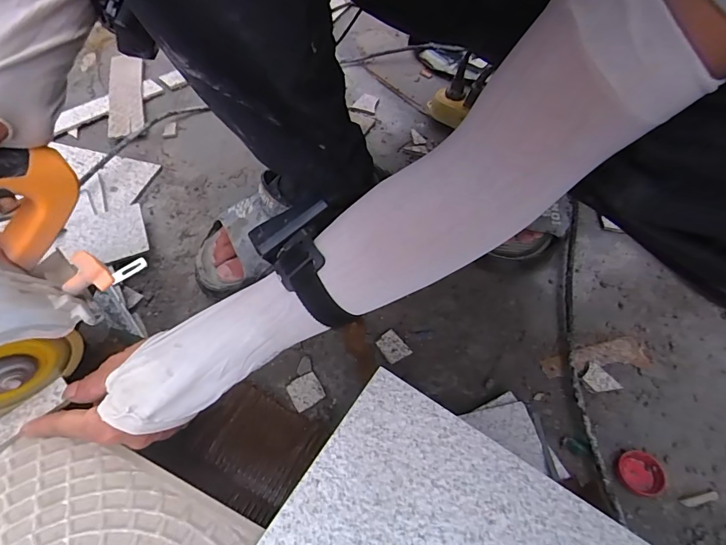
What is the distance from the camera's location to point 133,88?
2.697 feet

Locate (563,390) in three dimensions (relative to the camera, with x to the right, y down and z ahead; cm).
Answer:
(23.9, 14.0, 48.2)

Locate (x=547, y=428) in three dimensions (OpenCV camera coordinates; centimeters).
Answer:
(21.0, 17.7, 46.0)

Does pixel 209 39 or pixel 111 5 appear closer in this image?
pixel 209 39

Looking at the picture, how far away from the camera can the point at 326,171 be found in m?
0.474

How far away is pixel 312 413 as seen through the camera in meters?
0.450

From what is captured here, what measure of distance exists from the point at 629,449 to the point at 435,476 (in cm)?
27.7

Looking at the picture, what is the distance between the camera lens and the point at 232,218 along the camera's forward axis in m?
0.537

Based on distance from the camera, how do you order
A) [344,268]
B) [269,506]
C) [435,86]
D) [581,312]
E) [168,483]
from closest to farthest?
[344,268], [168,483], [269,506], [581,312], [435,86]

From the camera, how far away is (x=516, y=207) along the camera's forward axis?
24.2cm

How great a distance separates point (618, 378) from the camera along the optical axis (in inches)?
19.49

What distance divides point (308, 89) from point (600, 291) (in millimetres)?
459

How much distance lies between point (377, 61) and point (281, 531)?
858 millimetres

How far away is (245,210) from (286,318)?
28.2 cm

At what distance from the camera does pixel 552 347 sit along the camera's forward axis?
514 millimetres

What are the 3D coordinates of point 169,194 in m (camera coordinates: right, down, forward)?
(-0.312, -0.125, 0.656)

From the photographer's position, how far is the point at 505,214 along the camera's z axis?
0.820ft

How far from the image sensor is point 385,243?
26.7cm

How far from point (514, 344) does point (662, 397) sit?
20.2cm

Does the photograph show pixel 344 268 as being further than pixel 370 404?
No

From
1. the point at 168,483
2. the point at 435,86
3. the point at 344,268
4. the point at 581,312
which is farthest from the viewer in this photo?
the point at 435,86

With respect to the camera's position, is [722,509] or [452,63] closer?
[722,509]

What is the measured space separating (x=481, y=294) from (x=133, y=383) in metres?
0.421
